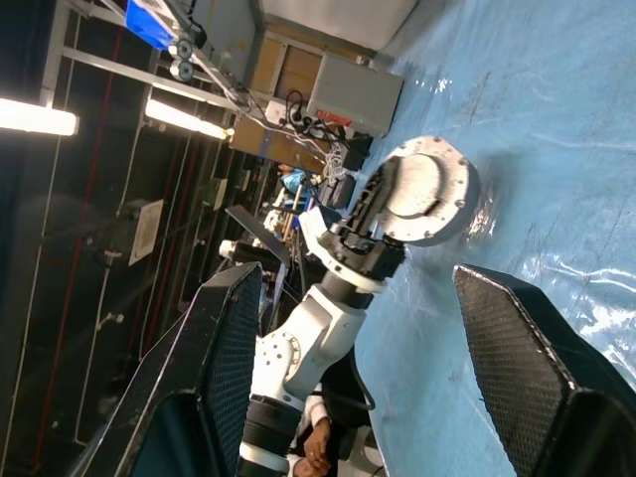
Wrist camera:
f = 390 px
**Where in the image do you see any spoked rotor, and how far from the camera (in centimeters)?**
Not found.

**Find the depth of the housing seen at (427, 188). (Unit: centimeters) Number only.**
32.2

